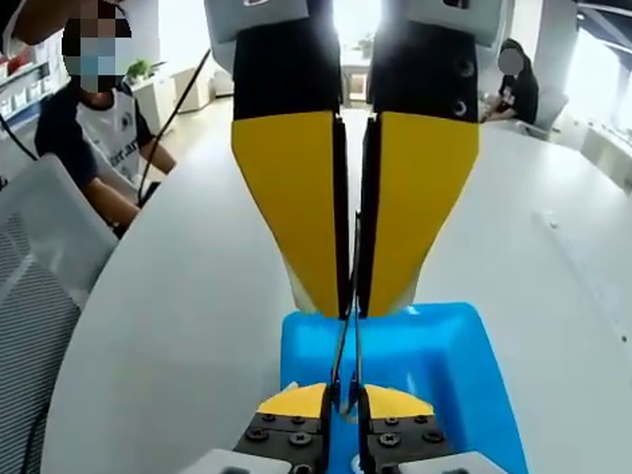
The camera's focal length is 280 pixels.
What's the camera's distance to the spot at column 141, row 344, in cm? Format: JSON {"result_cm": 19.4}
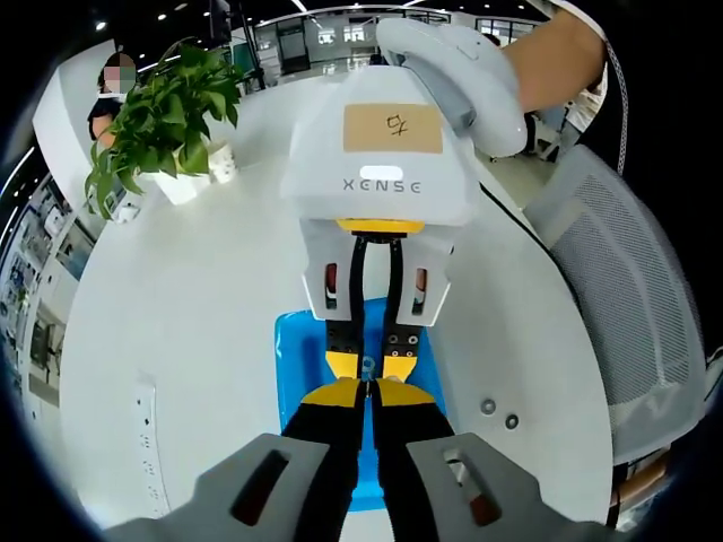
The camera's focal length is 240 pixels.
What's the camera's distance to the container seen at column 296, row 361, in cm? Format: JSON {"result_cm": 19.8}
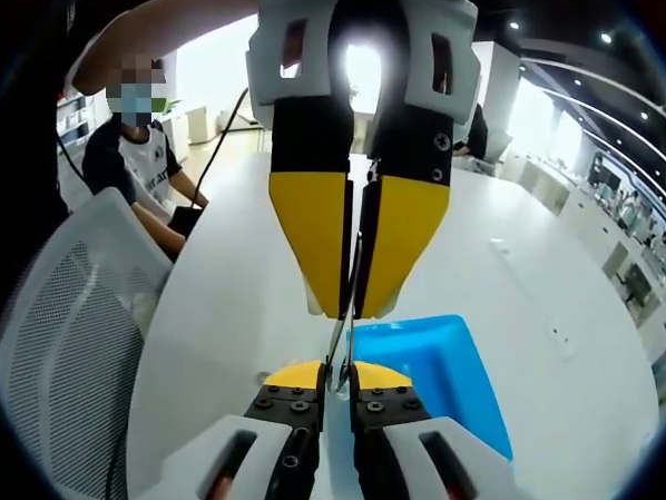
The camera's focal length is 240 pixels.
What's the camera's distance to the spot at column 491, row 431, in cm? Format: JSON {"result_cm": 12.2}
